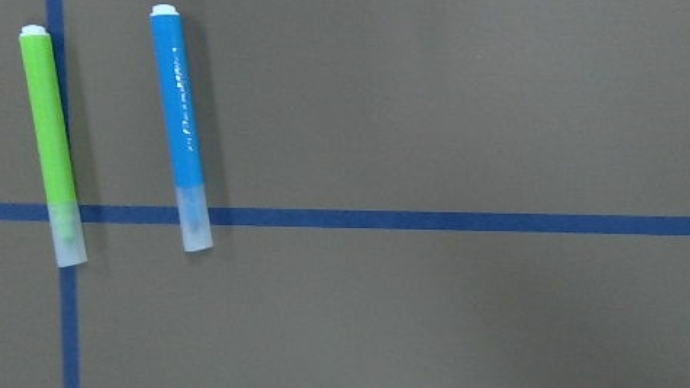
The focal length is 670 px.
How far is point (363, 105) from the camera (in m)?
0.366
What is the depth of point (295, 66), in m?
0.368
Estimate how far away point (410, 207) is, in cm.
36.7
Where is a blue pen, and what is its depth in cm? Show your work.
Pixel: (166, 18)
Endpoints: (163, 5), (198, 248)
Span in pixels = √((198 - 163)² + (248 - 5)²) = 246 px
Real span ≈ 13.3 cm
Distance from the camera = focal length × real span / span in pixels = 670 × 13.3 / 246 = 36.2 cm
